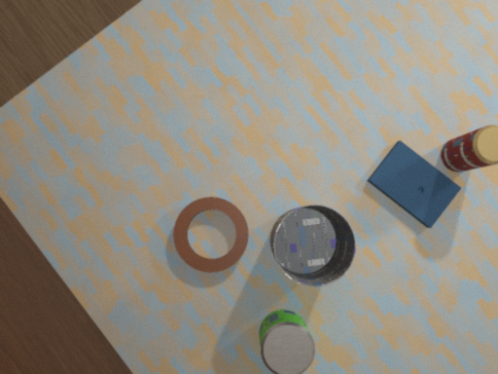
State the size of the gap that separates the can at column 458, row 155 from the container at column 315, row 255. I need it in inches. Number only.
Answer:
7.7
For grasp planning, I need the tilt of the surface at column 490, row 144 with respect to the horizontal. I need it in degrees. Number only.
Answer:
0
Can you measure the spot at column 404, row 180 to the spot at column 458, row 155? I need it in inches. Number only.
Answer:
3.6
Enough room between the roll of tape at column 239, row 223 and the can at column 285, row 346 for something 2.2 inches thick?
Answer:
yep
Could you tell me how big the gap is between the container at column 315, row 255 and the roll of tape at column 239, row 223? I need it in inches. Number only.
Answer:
1.3
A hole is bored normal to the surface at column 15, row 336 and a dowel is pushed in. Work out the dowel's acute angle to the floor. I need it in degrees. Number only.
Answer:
0
